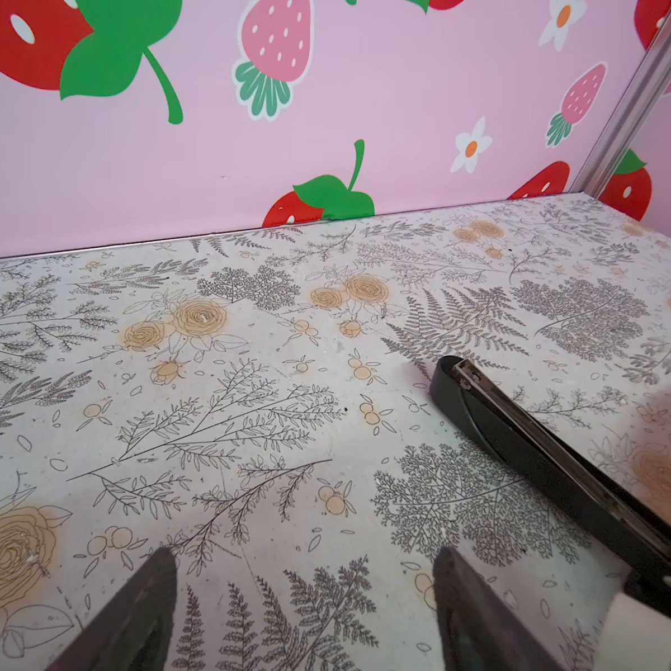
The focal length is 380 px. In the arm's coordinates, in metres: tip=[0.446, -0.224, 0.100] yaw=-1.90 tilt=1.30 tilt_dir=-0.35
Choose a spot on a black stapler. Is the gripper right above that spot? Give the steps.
Black stapler: pixel (542, 453)
Where the gripper would land: (287, 656)
Gap right in the image ≈ 0.134 m
Gap up in the image ≈ 0.080 m
Image right, in the arm's axes = (cos(yaw), sin(yaw)) = (cos(-1.90), sin(-1.90)) = (-0.323, -0.946)
Image up, in the arm's axes = (-sin(yaw), cos(yaw)) = (0.946, -0.323)
Move = gap right × image right + gap up × image up = 0.134 × (-0.323, -0.946) + 0.080 × (0.946, -0.323) = (0.032, -0.153) m
Goal = tip + move = (0.446, -0.224) + (0.032, -0.153) = (0.478, -0.377) m
Distance to move = √(0.032² + (-0.153)²) = 0.156 m
Lined up (within 0.02 m)? 0.156 ≥ 0.02, so no
